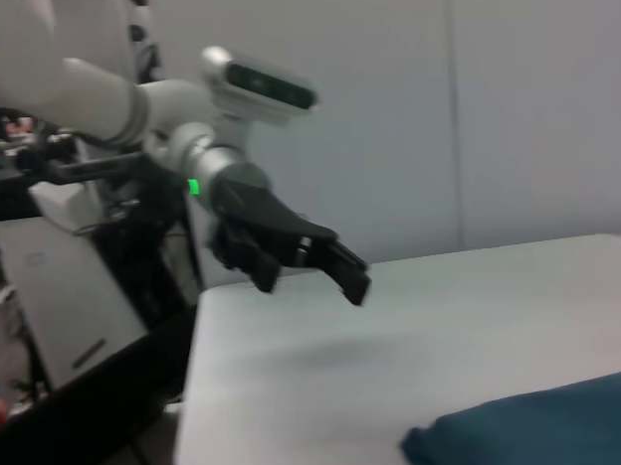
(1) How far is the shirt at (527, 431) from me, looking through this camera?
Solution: 41cm
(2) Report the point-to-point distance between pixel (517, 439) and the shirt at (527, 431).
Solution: 1cm
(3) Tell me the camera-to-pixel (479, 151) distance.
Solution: 88cm
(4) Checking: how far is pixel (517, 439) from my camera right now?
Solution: 41cm
